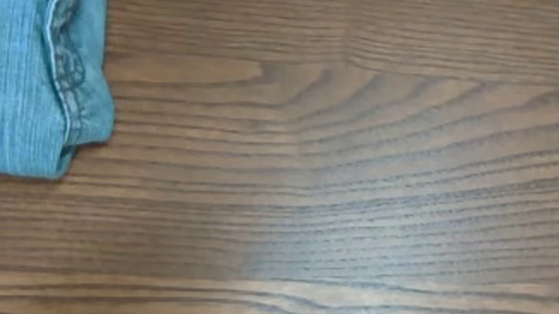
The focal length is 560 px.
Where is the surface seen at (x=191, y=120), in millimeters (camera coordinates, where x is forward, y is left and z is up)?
(313, 48, 19)

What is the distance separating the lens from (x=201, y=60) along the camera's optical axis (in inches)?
12.67

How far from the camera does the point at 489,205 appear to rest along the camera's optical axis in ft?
1.020

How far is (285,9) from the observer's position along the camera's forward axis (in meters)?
0.334

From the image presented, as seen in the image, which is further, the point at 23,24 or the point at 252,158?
the point at 252,158

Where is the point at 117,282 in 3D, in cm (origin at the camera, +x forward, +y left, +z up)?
(28.8, 8.2, -6.4)

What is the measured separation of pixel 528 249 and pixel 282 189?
14.5cm

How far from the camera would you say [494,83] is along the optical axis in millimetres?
331

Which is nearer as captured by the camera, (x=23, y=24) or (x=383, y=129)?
(x=23, y=24)

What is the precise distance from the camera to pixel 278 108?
0.318 m

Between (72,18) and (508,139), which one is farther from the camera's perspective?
(508,139)

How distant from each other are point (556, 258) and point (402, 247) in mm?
92

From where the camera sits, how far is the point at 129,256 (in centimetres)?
29.2

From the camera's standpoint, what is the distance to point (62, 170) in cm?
28.3

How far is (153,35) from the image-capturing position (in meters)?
0.324

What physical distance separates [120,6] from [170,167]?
0.321 feet

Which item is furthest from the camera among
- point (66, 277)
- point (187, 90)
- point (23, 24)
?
point (187, 90)

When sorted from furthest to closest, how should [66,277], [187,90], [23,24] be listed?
[187,90] → [66,277] → [23,24]

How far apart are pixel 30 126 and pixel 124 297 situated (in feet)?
0.312

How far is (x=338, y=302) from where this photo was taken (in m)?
0.292

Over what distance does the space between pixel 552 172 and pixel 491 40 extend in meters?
0.089

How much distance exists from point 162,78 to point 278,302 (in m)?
0.139

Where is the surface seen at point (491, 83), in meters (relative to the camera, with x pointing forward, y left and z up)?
(0.330, -0.128, 0.044)
